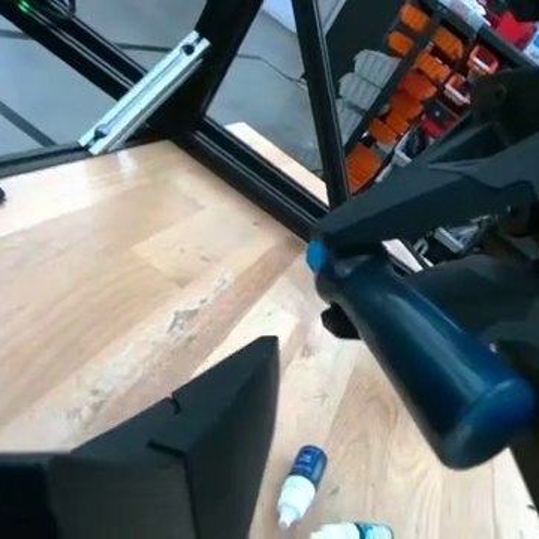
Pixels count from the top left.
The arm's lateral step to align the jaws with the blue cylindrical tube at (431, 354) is 0.6 centimetres to the right.
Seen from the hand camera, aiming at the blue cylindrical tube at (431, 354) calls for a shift up.
